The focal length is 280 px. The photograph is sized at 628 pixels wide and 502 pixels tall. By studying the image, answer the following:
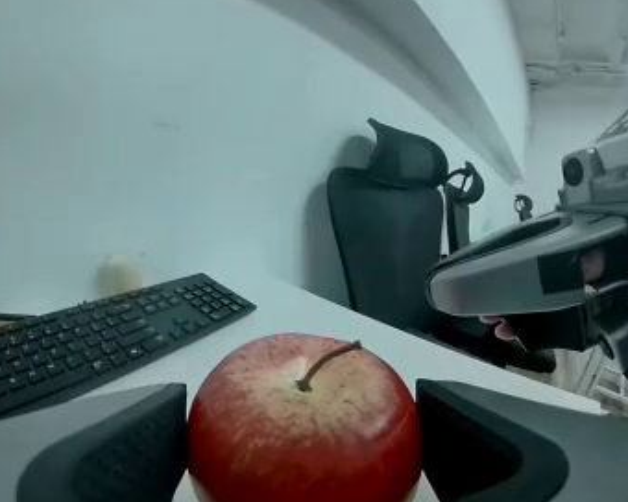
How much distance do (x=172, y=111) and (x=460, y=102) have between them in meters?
1.418

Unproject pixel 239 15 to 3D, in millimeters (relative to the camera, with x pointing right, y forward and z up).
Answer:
(-141, 436, 459)

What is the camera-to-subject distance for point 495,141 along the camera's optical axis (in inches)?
71.79

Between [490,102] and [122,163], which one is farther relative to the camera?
[490,102]

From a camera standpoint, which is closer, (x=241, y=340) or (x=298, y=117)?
(x=241, y=340)

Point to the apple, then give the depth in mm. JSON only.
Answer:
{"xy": [305, 449], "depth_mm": 63}

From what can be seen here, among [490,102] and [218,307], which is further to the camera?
[490,102]

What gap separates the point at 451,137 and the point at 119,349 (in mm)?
1589

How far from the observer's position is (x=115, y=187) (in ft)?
1.203

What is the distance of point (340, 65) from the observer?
65.8 centimetres

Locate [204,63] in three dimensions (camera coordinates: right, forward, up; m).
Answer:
(-0.192, 0.419, 0.333)

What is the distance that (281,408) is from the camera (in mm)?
72

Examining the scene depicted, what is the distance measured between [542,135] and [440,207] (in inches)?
149.91

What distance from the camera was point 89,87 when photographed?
0.303m

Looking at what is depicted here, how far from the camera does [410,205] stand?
83.4 cm

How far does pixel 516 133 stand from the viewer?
2.170 metres

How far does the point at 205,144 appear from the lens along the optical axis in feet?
1.513

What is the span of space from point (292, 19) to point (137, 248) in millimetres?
584
